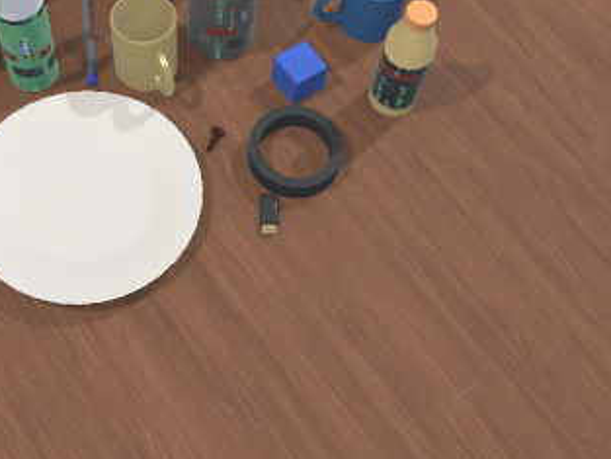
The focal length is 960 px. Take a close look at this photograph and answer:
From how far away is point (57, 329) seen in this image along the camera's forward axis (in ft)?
2.971

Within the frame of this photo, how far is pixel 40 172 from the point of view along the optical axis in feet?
3.179

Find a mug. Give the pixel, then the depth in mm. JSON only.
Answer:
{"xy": [364, 10], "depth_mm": 1042}

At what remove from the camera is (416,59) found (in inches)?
37.67

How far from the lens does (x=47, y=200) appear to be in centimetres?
95.7

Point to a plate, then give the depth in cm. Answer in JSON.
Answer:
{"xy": [82, 198], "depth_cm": 96.2}

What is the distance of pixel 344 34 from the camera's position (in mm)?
1092

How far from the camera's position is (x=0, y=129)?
38.05 inches

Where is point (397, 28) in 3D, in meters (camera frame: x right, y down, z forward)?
(0.090, -0.199, 0.952)

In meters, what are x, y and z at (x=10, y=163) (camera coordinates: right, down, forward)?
(-0.305, -0.068, 0.963)

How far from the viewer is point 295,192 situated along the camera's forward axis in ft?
3.224

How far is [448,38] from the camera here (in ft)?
3.625
